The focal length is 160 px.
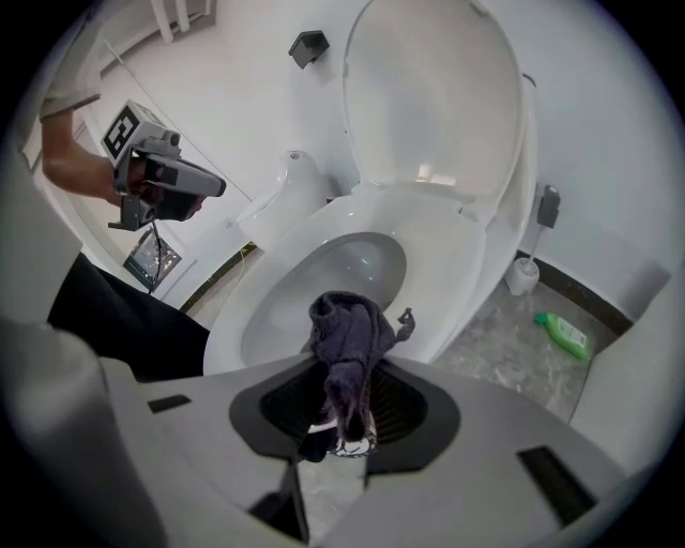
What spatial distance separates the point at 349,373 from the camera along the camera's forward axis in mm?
81

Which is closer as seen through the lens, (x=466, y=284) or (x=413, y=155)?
(x=466, y=284)

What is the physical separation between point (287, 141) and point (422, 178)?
4.962 ft

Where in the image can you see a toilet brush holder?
[522,274]

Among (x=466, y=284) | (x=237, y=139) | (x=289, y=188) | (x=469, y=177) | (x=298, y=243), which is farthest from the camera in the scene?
(x=237, y=139)

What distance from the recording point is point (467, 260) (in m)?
0.146

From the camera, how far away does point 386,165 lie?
309mm

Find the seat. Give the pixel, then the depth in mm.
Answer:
(448, 257), 166 mm

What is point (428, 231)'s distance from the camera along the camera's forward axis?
215 mm

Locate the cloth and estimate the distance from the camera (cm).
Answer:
(349, 344), 9.3 cm

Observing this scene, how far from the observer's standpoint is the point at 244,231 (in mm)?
982

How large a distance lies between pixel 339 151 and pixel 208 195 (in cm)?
100.3

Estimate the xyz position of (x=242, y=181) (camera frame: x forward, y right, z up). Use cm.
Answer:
(129.9, -101.0, 91.9)

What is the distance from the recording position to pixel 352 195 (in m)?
0.348

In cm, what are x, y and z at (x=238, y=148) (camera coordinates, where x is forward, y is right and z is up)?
(112.4, -101.2, 119.7)

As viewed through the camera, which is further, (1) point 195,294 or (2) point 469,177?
(1) point 195,294

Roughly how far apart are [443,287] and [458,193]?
18.8cm

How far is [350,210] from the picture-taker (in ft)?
1.083

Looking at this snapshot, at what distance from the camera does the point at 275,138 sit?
4.048ft

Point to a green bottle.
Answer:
(564, 333)

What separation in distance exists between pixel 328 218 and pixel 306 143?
3.795 feet
